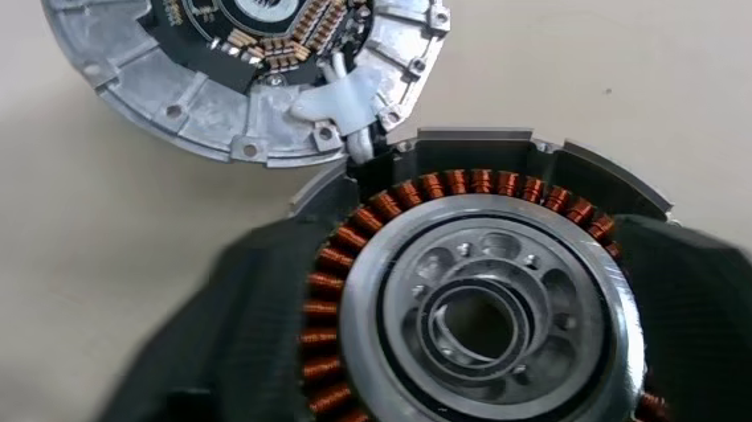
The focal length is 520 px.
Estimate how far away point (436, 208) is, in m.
0.11
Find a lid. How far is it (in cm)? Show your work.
Position in the image: (254, 12)
Endpoints: (48, 17), (449, 17)
Size in pixels = 449 - 48 = 401 px
Physical size ≈ 8.4 cm
Depth = focal length * physical size / size in pixels = 520 * 8.4 / 401 = 10.9 cm
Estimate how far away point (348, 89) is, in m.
0.12
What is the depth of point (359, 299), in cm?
10.0
